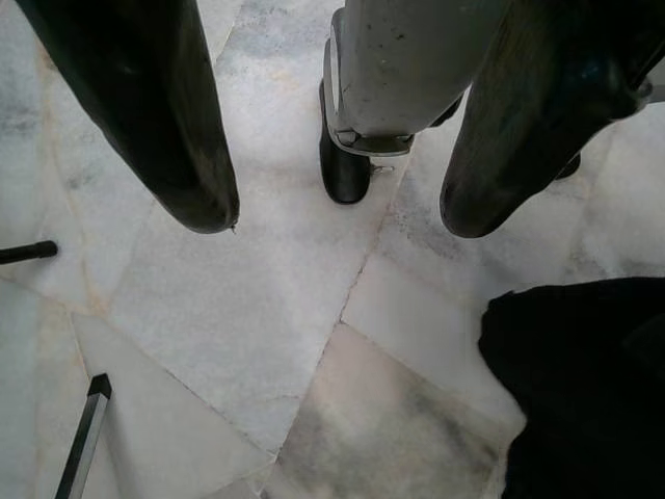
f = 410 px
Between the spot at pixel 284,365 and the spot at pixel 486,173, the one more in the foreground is the spot at pixel 486,173.
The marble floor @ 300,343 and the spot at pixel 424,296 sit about 193 millimetres from each other.
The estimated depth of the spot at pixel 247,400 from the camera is 604 millimetres.
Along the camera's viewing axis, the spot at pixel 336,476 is 610 millimetres out.
